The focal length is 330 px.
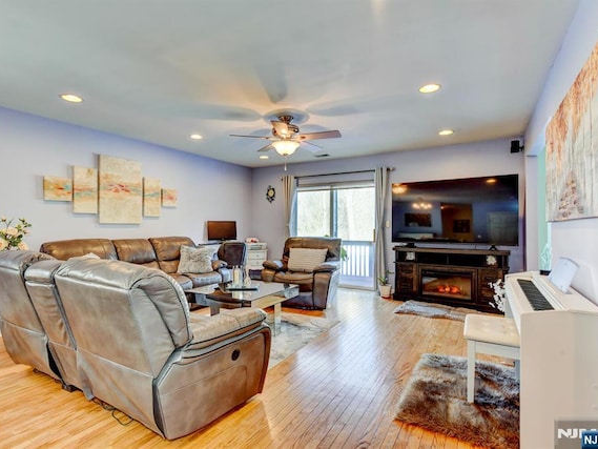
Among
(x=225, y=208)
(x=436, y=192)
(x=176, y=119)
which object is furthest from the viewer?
(x=225, y=208)

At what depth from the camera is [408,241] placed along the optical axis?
563cm

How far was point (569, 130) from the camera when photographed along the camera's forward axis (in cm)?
208

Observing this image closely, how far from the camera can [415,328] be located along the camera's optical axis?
156 inches

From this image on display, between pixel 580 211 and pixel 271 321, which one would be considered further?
pixel 271 321

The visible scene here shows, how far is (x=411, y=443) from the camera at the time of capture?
1892 millimetres

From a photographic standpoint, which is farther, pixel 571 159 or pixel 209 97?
pixel 209 97

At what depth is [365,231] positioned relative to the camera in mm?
6448

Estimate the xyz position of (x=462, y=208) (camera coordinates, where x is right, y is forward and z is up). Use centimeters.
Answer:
(253, 515, 24)

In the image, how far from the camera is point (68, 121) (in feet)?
13.1

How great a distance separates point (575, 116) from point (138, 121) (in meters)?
4.24

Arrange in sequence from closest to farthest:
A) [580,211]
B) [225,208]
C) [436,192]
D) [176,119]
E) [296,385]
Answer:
[580,211] → [296,385] → [176,119] → [436,192] → [225,208]

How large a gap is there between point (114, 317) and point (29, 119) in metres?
3.52

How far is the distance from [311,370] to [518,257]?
388cm

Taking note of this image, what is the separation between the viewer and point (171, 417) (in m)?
1.73

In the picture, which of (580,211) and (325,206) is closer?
(580,211)

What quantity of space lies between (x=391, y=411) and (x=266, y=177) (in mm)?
5832

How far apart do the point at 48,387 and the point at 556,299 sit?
11.4 ft

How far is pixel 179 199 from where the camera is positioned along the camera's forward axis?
224 inches

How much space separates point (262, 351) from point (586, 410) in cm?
171

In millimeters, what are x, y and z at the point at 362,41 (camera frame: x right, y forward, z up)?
(442, 2321, 1293)

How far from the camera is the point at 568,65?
2.29 meters

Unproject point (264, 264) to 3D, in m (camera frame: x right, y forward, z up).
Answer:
(-0.57, 5.22, -0.64)
